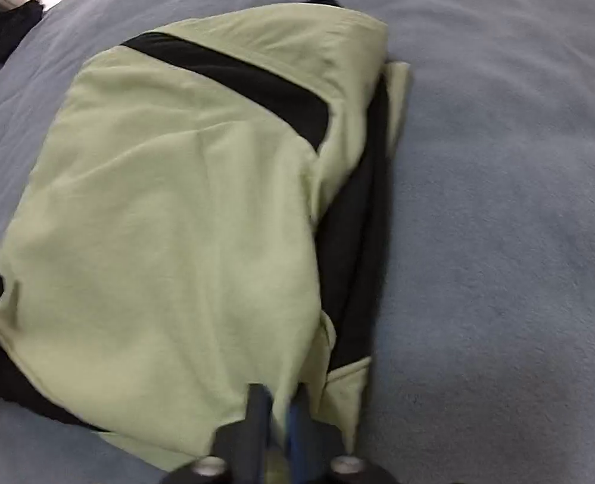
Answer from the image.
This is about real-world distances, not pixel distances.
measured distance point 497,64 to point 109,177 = 24.4cm.
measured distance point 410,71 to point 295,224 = 14.1cm.
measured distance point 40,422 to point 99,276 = 11.7cm.
